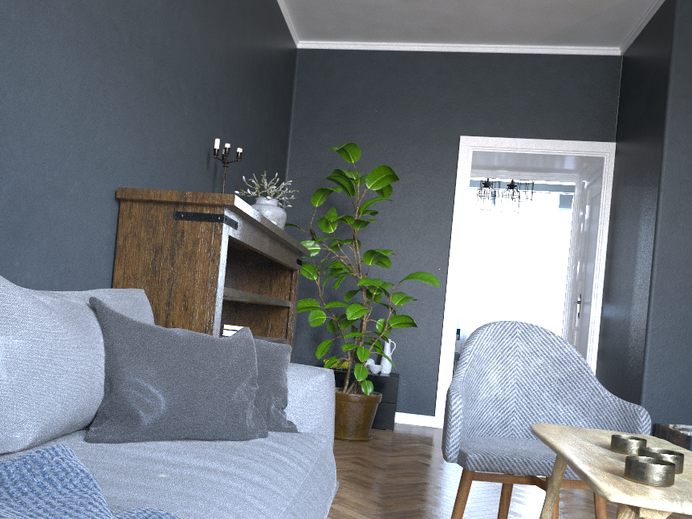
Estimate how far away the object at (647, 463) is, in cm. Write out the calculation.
Edges: (610, 448), (683, 466)
Actual size: about 13.3 cm
Size in pixels = sqrt((683 - 610)^2 + (466 - 448)^2) = 75 px
Focal length: about 710 px
Depth = focal length * actual size / size in pixels = 710 * 13.3 / 75 = 125.9 cm
